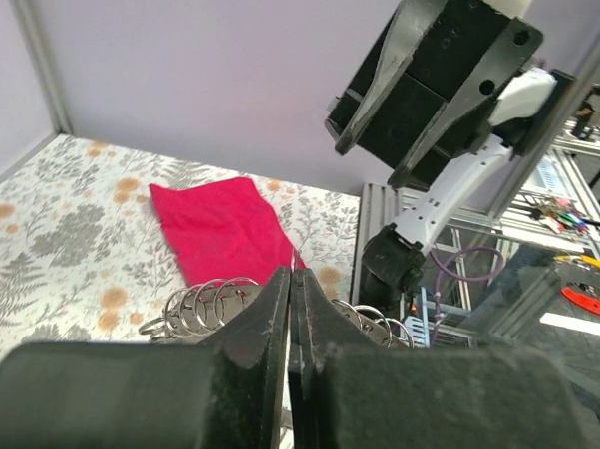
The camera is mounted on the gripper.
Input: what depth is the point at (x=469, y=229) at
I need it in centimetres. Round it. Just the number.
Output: 84
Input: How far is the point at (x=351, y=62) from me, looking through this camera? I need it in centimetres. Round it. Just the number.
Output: 72
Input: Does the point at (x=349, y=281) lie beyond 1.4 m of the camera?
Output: No
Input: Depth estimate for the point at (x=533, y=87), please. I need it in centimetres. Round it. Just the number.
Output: 44
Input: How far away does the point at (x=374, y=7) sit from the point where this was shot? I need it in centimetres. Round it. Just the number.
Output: 65
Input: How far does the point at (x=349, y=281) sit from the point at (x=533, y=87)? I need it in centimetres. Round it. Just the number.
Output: 40
